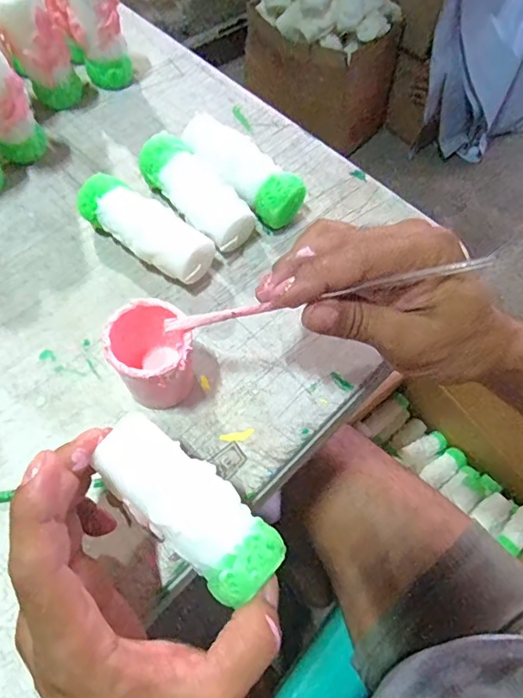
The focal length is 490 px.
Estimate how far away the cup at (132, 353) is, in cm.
31.3
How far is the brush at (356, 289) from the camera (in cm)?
26.4
